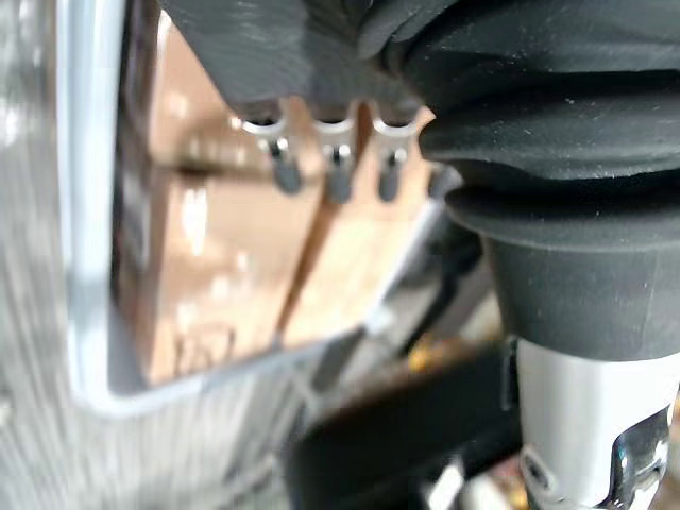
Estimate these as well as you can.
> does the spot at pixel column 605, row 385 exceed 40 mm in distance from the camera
Yes
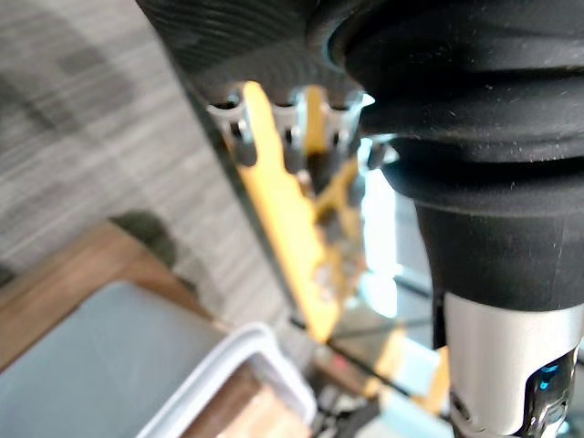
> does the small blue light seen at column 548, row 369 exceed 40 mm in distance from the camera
Yes
